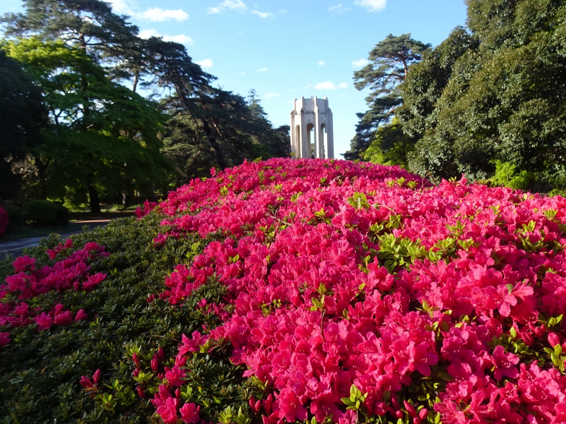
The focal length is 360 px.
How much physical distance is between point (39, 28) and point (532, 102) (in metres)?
20.8

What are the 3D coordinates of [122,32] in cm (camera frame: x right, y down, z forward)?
(-795, -896, 1809)

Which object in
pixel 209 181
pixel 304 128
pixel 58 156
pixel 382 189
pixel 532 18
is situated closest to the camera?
pixel 382 189

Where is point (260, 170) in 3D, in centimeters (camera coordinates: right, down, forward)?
(-31, -59, 507)

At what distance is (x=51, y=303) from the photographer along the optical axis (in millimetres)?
2389

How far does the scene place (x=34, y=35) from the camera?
56.8 feet

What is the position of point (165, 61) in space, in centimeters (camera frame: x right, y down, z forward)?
(-629, -807, 1941)

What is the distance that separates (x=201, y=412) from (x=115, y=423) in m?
0.35

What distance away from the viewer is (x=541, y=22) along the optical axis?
1063 cm

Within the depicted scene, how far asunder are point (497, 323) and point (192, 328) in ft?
4.68

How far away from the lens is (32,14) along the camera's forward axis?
17038mm

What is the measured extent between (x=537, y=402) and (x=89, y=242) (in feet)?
10.5

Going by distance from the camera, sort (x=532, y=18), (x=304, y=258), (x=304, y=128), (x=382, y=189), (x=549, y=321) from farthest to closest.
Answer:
(x=304, y=128) → (x=532, y=18) → (x=382, y=189) → (x=304, y=258) → (x=549, y=321)

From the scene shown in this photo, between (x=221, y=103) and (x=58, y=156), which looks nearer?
(x=58, y=156)

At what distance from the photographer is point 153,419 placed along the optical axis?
57.4 inches

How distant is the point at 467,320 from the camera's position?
1.42 m

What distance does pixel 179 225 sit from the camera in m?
3.24

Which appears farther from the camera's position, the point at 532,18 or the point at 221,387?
the point at 532,18

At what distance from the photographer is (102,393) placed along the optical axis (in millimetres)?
1606

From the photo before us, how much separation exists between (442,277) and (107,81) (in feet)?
63.7

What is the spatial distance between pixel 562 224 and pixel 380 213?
39.3 inches

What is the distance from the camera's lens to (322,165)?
5116mm
